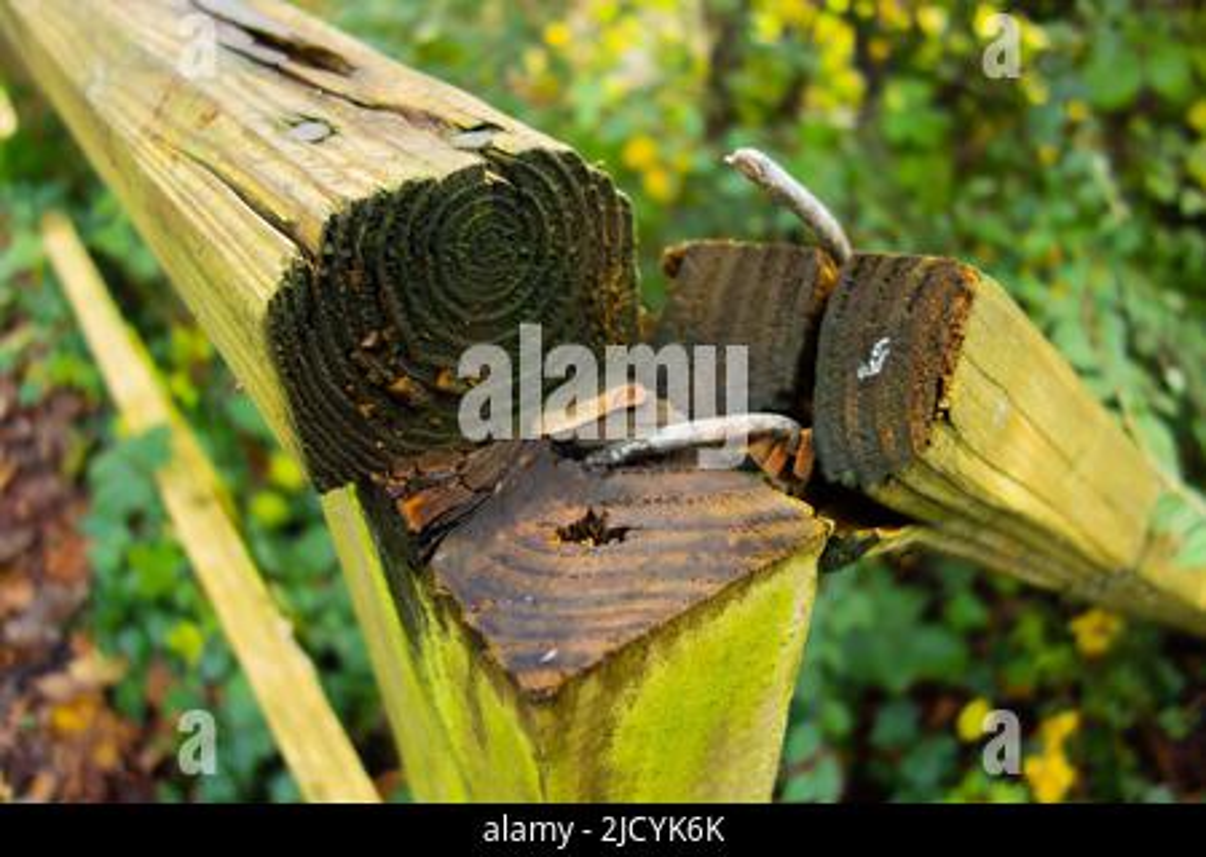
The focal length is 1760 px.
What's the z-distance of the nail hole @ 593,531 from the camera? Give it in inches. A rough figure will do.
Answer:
approx. 20 in
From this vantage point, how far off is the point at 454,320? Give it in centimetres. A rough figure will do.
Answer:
approx. 51 cm
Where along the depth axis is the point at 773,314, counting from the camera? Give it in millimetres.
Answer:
approx. 595 mm
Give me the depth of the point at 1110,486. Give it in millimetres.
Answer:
approx. 741 mm
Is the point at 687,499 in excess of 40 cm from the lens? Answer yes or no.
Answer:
yes
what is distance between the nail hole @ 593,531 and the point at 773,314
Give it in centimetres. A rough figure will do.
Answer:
approx. 12 cm
